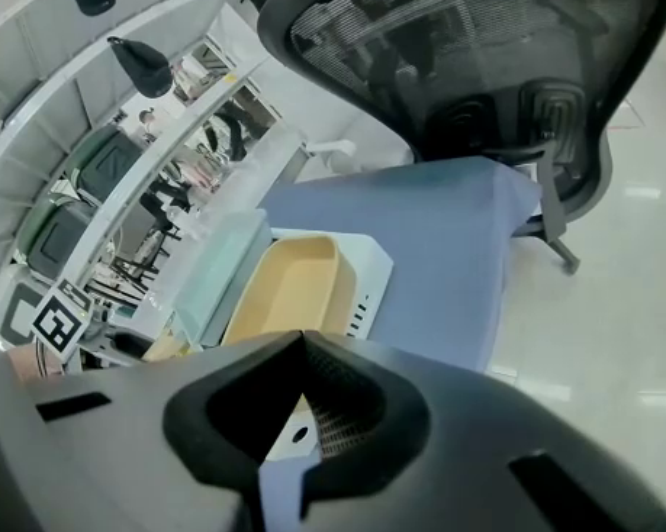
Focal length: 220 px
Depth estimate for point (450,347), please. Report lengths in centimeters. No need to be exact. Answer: It's roughly 22 centimeters from the lens.
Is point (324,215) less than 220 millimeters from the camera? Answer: no
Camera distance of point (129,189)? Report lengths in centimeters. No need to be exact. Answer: It's about 47 centimeters away.
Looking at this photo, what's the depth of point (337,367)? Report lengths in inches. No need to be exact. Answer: Its depth is about 3 inches.
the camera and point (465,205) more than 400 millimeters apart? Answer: no
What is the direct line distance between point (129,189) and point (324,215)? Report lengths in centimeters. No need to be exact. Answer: I'd say 61 centimeters.
